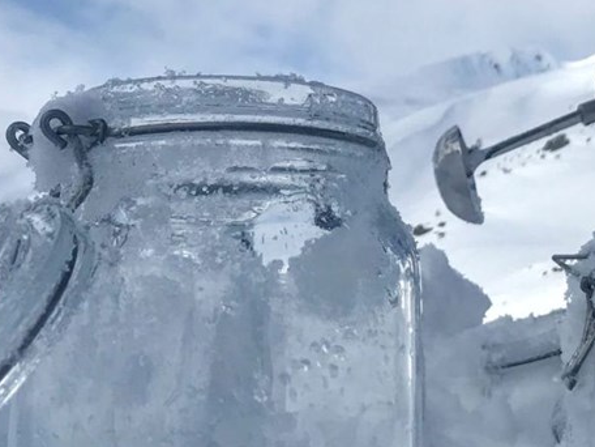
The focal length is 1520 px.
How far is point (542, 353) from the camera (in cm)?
66.8
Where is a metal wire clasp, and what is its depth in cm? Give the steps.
Position in the image: (65, 141)
Opposite edges: (15, 122), (90, 177)
Apparent size = sqrt((90 - 15)**2 + (177 - 122)**2) = 93 px
Physical size ~ 2.8 cm
Depth = focal length * physical size / apparent size = 1520 * 2.8 / 93 = 45.8 cm
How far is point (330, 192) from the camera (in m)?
0.46
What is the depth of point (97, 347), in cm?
43.6
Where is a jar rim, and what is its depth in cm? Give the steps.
Position in the image: (222, 107)
Opposite edges: (50, 101), (376, 110)
Apparent size = sqrt((376 - 50)**2 + (110 - 101)**2) = 326 px
Physical size ~ 9.6 cm
Depth = focal length * physical size / apparent size = 1520 * 9.6 / 326 = 44.8 cm
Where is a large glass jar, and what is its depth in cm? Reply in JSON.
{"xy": [221, 388], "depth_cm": 43.3}
